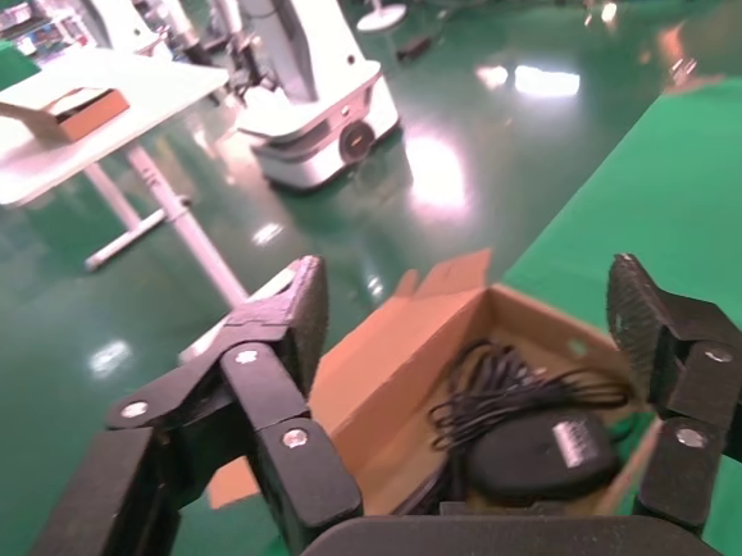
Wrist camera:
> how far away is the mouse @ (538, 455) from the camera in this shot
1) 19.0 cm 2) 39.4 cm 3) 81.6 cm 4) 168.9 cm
2
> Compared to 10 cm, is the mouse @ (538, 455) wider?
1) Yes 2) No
2
